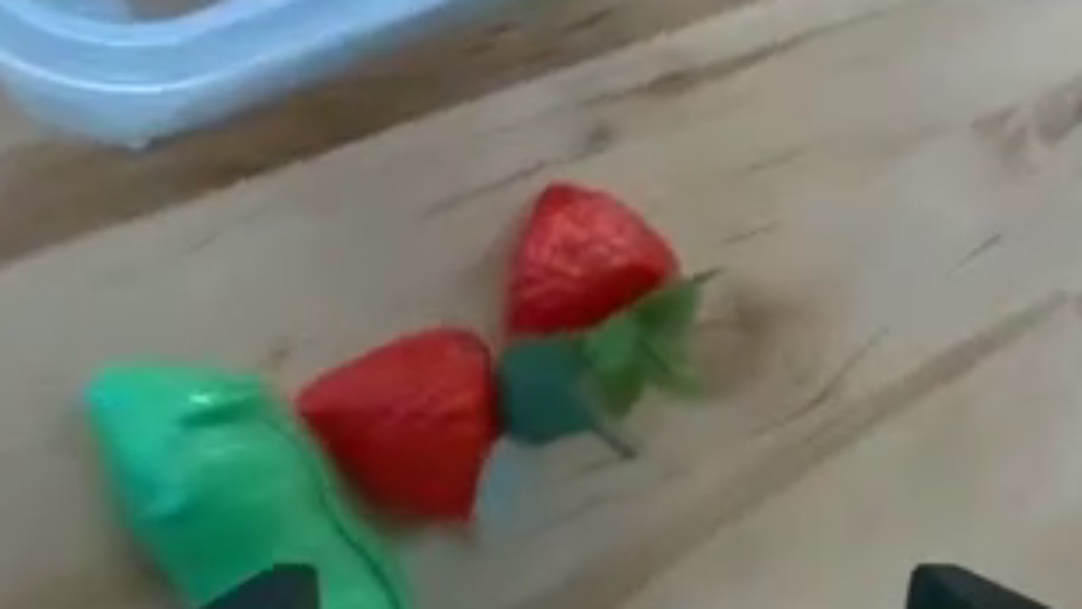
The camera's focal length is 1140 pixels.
> Tap the long green pod at <225, 488> on its right side, camera view. Does the long green pod at <225, 488> end up closer or farther, relative to the red toy strawberry at <397, 411>?
farther
> To reach the long green pod at <225, 488> from the image centre, should the gripper move away from or towards the image's right edge?
away from
